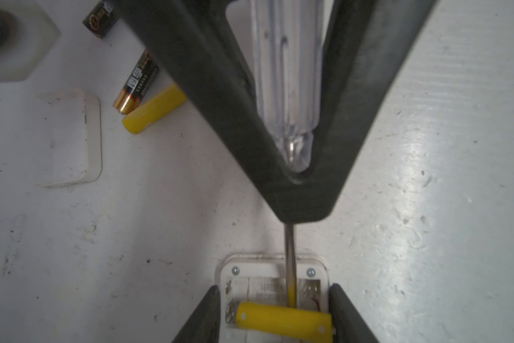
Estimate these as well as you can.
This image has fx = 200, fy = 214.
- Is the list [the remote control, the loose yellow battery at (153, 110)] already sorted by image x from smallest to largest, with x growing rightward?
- No.
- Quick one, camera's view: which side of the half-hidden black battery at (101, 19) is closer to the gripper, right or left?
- Right.
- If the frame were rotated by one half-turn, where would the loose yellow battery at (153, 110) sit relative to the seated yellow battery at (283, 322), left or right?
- Right.
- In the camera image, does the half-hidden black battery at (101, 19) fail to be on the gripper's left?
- No.
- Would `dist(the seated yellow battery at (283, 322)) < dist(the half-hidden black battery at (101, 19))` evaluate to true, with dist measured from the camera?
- Yes.
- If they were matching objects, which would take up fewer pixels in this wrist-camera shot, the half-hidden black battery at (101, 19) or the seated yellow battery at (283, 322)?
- The half-hidden black battery.
